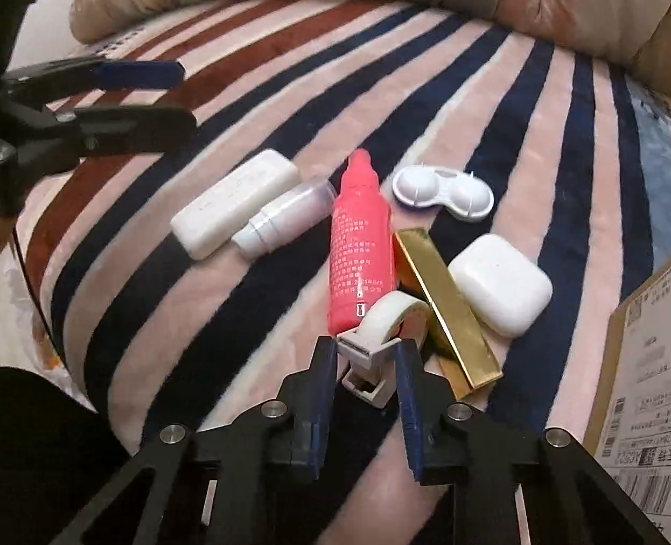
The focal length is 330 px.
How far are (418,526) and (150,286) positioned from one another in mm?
190

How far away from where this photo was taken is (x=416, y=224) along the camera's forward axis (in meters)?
0.185

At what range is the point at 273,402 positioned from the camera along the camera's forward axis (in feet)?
0.263

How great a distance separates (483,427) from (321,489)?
8.7cm

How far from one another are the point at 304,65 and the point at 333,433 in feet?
1.079

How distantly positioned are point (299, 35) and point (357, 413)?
16.83 inches

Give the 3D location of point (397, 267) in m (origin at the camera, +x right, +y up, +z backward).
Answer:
(0.031, 0.002, -0.163)

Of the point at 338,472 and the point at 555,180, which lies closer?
the point at 338,472

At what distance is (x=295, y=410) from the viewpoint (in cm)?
8.0

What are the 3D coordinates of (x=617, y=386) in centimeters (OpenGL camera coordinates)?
(12.9, -5.5, -10.5)

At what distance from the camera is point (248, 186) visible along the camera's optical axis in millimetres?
190

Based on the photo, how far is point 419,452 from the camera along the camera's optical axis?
6.7cm

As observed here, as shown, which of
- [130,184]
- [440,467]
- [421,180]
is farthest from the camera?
[130,184]

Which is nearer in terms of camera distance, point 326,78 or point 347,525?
point 347,525

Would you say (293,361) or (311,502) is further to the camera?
(293,361)

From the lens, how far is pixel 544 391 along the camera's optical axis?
131 mm

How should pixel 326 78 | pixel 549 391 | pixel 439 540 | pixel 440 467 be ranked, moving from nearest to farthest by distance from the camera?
pixel 440 467
pixel 439 540
pixel 549 391
pixel 326 78

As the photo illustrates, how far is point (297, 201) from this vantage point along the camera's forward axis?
0.178m

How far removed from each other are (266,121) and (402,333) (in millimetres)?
203

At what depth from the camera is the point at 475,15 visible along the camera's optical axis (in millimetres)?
379

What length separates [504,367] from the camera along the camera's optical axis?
5.51 inches

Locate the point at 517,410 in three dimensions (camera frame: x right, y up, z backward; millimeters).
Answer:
(84, -66, -129)

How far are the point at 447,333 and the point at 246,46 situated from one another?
41.1 cm
